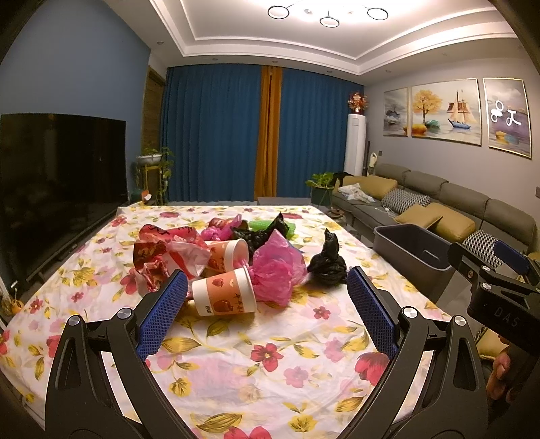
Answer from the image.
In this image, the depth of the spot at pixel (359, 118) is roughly 302.9cm.
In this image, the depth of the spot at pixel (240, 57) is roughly 249.5cm.
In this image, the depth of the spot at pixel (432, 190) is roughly 177.3cm.
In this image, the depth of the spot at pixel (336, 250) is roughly 36.8cm.
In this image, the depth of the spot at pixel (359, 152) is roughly 322.4cm.
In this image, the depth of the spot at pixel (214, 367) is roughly 18.3cm.
